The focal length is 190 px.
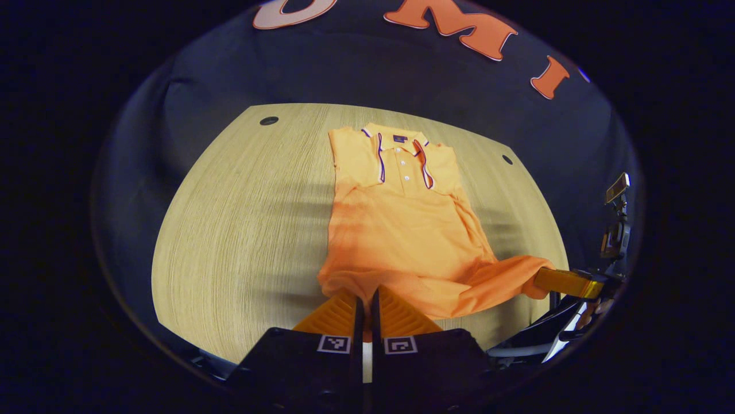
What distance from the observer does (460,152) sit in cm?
48.6

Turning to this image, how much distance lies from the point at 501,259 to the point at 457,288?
17.8cm

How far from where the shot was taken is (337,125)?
466 mm

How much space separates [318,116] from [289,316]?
0.566m

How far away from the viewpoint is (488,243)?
296mm

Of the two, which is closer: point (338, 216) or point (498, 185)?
point (338, 216)

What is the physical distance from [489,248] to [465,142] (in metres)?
0.450

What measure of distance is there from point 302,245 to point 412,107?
60.3 centimetres

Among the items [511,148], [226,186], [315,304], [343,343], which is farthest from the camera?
[511,148]

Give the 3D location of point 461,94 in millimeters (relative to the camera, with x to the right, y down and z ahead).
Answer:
(311, -439, 438)

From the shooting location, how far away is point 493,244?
29.8 cm

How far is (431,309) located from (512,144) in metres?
0.920

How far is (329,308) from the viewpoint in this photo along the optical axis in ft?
0.343

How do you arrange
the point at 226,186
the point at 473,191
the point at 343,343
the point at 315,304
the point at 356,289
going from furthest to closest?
1. the point at 473,191
2. the point at 226,186
3. the point at 315,304
4. the point at 356,289
5. the point at 343,343

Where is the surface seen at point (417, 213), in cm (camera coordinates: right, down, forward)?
(8.4, 0.5, 30.6)

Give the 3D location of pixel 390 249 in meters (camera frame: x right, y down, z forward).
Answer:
(0.032, 0.064, 0.256)

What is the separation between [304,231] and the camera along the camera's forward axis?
0.254 metres

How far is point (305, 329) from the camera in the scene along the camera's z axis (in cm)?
7.8

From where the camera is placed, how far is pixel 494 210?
14.08 inches

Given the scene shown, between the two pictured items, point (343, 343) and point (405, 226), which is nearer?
point (343, 343)

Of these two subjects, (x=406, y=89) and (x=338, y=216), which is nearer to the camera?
(x=338, y=216)

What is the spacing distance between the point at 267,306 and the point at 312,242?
4.76 inches

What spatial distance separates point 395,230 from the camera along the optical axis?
27.7 cm
